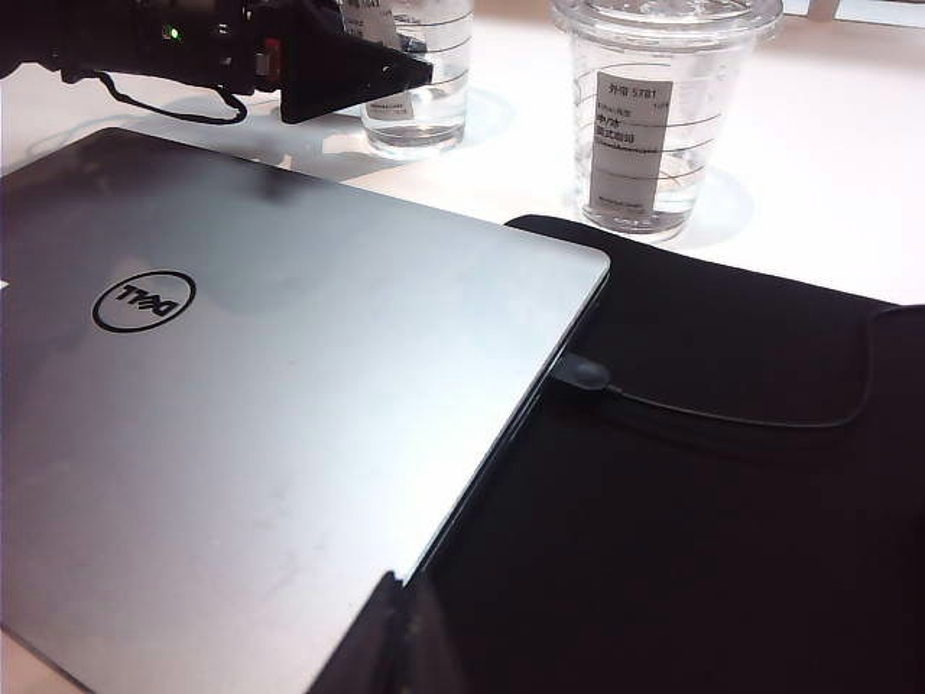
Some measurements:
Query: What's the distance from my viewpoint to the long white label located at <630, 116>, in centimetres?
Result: Approximately 28.2 centimetres
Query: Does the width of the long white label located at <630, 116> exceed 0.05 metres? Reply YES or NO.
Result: NO
